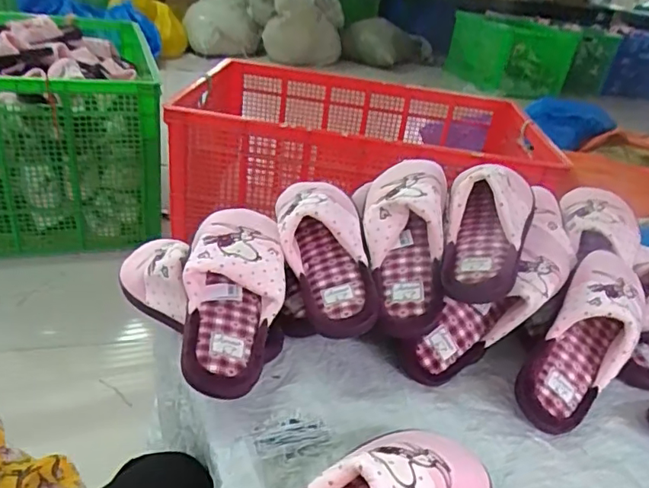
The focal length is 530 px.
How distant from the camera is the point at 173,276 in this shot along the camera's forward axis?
574 millimetres

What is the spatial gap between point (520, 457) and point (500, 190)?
0.271 metres

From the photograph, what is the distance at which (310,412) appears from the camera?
517 mm

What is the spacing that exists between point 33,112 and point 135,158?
10.98 inches

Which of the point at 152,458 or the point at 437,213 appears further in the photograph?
the point at 437,213

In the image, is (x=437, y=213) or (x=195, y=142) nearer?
(x=437, y=213)

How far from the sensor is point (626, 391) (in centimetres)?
61.6

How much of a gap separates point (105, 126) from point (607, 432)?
1346 millimetres

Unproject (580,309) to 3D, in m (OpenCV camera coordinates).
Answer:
(0.270, 0.069, 0.563)

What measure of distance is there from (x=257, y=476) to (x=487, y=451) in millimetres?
219

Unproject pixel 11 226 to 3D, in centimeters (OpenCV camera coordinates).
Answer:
(-85.3, -4.7, 145.8)

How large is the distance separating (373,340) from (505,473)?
19.6 cm

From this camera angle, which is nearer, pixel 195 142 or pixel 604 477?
pixel 604 477

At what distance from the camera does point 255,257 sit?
56.0 centimetres

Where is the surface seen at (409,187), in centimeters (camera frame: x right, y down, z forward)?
(9.9, -6.6, 62.6)

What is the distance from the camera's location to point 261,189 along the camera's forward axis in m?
1.442

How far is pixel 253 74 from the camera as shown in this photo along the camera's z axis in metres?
1.807

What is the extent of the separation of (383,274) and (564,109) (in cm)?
191.3

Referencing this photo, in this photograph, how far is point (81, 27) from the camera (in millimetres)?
1790

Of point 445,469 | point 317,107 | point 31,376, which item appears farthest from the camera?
point 317,107

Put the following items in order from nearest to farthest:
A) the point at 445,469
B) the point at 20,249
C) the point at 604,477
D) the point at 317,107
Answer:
the point at 445,469, the point at 604,477, the point at 20,249, the point at 317,107

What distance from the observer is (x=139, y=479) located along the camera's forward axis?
1.723 ft

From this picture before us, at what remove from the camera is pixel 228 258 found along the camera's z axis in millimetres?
542
